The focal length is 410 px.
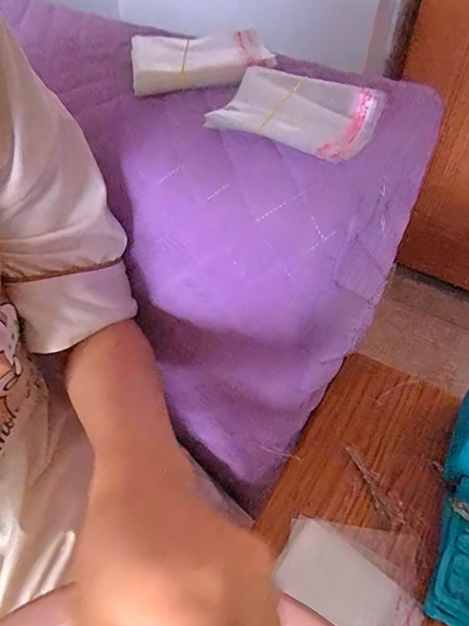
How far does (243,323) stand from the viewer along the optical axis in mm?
303

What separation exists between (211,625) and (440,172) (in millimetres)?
1186

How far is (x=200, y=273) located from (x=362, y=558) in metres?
0.251

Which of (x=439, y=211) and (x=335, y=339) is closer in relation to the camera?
(x=335, y=339)

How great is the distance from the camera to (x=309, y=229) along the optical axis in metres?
0.241

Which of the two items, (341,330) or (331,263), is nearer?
(331,263)

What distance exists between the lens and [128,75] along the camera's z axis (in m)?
0.323

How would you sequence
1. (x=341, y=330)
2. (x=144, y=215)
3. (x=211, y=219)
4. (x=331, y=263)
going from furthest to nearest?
1. (x=341, y=330)
2. (x=144, y=215)
3. (x=211, y=219)
4. (x=331, y=263)

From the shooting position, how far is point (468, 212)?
1074 mm

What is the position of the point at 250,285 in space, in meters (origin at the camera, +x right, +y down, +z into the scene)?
(0.011, -0.019, 0.281)

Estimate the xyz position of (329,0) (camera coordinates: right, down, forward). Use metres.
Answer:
(0.065, -0.213, 0.280)

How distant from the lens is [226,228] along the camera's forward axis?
0.884ft

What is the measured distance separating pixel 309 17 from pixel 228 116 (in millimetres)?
120

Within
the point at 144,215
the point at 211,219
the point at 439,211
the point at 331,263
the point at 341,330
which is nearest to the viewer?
the point at 331,263

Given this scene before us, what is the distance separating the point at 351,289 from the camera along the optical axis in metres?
0.304

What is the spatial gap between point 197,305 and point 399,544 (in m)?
0.243

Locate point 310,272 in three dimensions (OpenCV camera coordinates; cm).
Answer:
(4.6, -2.5, 25.0)

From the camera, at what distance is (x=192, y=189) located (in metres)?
0.279

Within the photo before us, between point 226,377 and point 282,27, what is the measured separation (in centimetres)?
30.9

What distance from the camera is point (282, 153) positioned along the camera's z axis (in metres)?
0.263

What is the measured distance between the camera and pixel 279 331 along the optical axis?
28.8 cm

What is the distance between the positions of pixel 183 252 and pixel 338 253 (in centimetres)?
11.3

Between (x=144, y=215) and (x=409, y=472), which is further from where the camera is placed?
(x=409, y=472)
